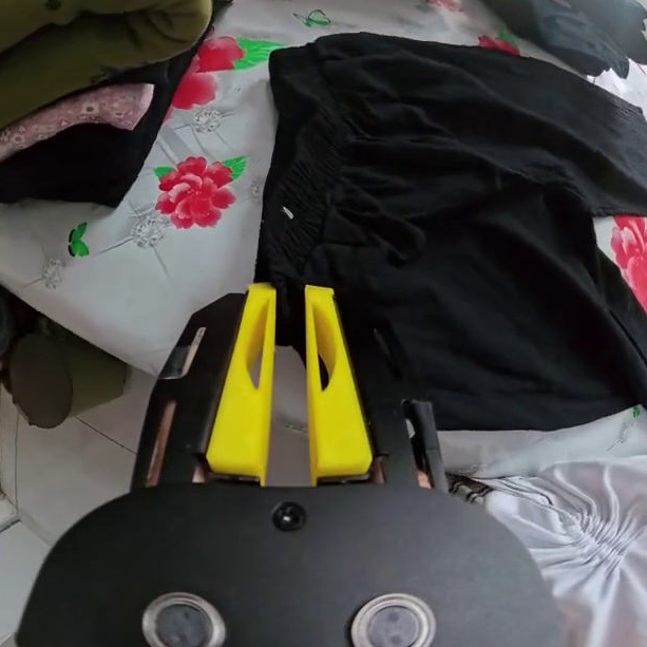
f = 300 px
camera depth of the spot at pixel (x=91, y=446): 86.5 cm
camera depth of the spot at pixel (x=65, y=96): 10.3 cm
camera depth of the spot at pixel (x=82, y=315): 21.0 cm
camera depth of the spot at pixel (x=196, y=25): 8.7 cm
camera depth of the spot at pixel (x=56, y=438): 84.8 cm
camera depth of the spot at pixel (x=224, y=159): 23.0 cm
